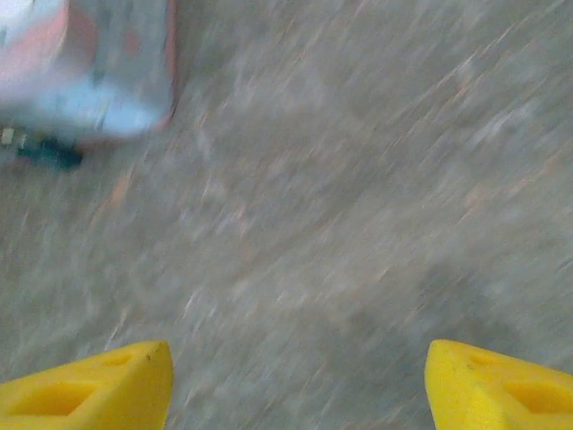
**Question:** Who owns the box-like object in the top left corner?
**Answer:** I can't tell from the photo who owns it.

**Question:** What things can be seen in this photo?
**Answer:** Two gripper fingers, a pastel box-like object, a small dark object, a mottled surface.

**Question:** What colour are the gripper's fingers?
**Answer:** Bright yellow.

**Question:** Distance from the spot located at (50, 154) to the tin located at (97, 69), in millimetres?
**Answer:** 82

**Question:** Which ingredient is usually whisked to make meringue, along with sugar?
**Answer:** Egg whites.

